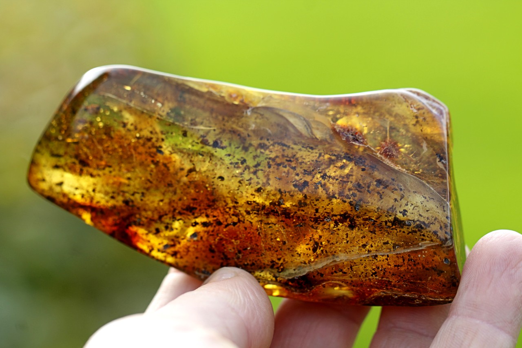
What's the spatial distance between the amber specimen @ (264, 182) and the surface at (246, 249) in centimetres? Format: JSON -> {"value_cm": 1.6}
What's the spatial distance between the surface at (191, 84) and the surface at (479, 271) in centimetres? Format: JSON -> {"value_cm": 7.5}
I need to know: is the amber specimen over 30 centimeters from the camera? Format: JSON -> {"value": false}
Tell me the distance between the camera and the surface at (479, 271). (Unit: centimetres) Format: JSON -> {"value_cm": 15.9}
